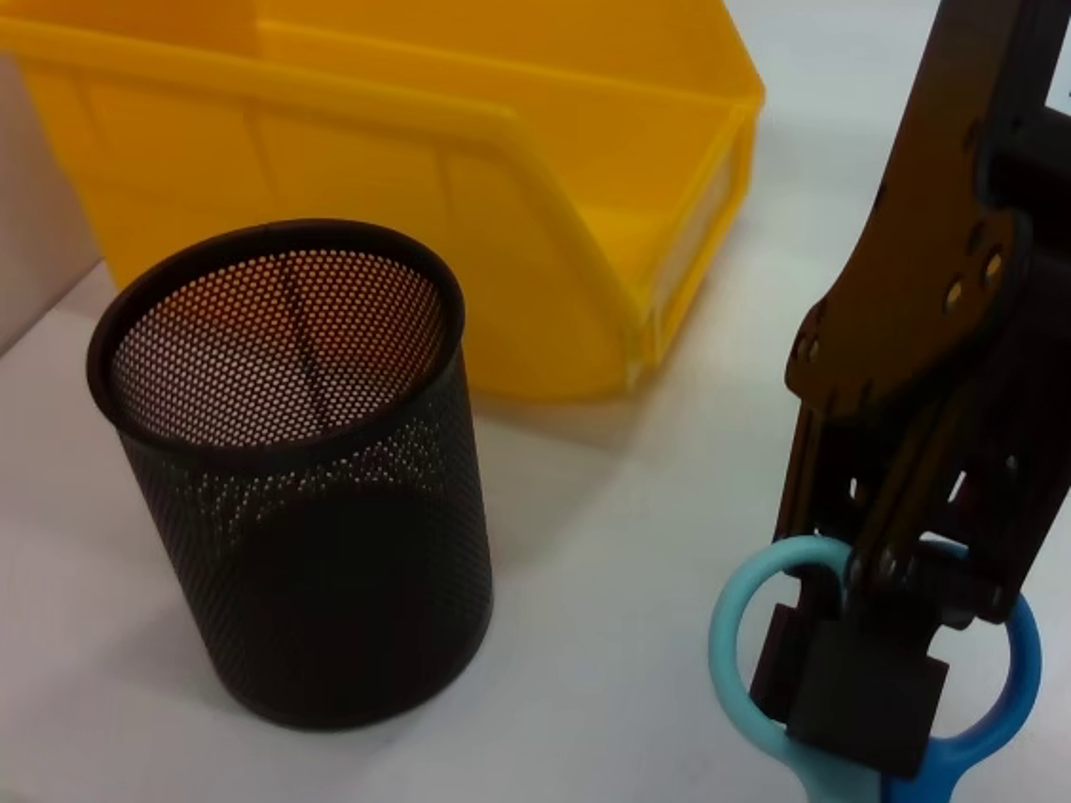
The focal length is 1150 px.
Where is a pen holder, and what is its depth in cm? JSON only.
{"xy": [295, 483], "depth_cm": 24.2}
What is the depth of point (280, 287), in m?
0.301
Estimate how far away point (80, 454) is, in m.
0.381
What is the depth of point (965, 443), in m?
0.178
